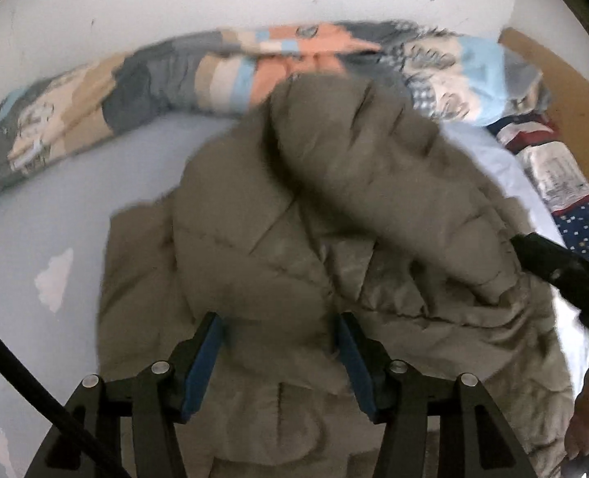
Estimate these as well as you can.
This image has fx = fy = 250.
I'm checking: the spot at pixel (298, 338) further than 200 millimetres from the camera? Yes or no? No
Please report the distance between the lens and the spot at pixel (112, 168). No need to be exact. 306 millimetres
depth of the spot at pixel (439, 341)
No need to be exact. 113 millimetres
What is the depth value of the spot at pixel (282, 344)? No need to be exact. 115 millimetres
Please estimate how far the spot at pixel (254, 357) lies from the spot at pixel (282, 344). No need to be exact. 16 millimetres
